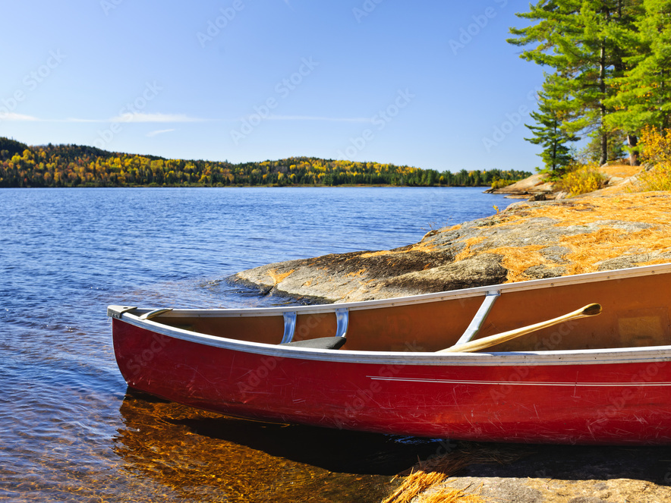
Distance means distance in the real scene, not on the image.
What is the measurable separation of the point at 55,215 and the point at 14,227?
11.2m

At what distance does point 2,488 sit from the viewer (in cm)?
388

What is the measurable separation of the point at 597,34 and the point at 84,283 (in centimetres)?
3308

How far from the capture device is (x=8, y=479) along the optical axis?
401 cm

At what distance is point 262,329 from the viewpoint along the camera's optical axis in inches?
227

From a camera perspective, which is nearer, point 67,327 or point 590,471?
point 590,471

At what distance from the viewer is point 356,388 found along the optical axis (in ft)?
13.3

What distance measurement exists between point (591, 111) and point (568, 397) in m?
34.5

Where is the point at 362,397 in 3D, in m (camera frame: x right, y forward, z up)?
(0.23, 4.09, -1.24)

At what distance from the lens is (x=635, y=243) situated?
812cm

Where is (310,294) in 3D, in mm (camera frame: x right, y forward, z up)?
(-507, 9816, -881)

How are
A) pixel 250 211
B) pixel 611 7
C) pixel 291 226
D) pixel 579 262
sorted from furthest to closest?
pixel 250 211, pixel 611 7, pixel 291 226, pixel 579 262

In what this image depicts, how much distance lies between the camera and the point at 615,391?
11.5 ft

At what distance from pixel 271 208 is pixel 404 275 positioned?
42.1 meters

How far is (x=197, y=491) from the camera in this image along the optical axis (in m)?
3.85

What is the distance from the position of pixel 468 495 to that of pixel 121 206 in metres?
58.4

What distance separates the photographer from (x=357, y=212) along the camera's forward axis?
42193mm

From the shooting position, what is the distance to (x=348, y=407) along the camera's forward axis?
13.7 ft

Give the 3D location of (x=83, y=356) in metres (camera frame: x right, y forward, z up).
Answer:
(-3.71, 6.97, -1.54)

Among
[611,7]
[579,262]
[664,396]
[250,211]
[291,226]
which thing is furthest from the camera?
[250,211]

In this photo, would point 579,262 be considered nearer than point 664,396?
No

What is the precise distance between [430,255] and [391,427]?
6466 millimetres

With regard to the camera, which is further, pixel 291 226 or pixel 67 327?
pixel 291 226
